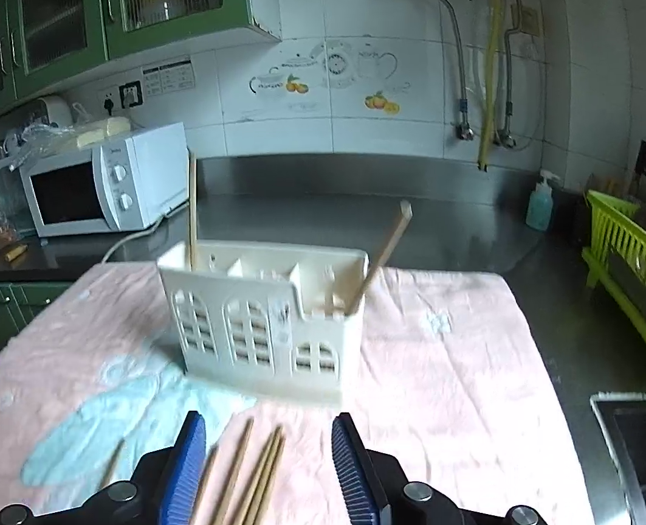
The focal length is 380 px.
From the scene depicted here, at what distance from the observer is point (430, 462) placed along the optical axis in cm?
29.4

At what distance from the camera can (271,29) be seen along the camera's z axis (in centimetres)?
83.8

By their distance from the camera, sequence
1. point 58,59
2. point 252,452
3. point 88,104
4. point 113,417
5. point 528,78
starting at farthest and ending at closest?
point 88,104 → point 528,78 → point 58,59 → point 113,417 → point 252,452

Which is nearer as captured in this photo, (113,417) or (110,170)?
(113,417)

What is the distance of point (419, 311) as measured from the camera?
51.6cm

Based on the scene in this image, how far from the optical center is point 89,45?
696 mm

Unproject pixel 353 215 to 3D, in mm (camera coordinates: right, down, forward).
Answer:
(77, -118, 934)

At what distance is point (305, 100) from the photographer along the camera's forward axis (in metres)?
1.043

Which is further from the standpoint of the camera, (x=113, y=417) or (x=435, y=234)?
(x=435, y=234)

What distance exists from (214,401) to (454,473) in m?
0.252

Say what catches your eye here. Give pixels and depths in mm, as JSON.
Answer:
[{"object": "cream utensil holder", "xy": [266, 328], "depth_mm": 327}, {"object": "soap bottle", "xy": [539, 200], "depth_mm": 885}, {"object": "pink cloth", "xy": [436, 401], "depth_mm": 363}, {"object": "white microwave", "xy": [108, 182], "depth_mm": 808}]

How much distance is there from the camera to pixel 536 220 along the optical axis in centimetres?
91.0

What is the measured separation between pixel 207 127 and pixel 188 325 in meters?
0.920

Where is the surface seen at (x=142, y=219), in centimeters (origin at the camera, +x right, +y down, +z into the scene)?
(-44.2, -11.9, 85.5)

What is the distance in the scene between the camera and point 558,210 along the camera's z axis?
0.880m

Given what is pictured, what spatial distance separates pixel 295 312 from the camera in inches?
12.32

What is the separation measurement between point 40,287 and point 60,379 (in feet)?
1.865

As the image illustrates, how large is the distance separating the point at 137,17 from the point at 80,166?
17.01 inches
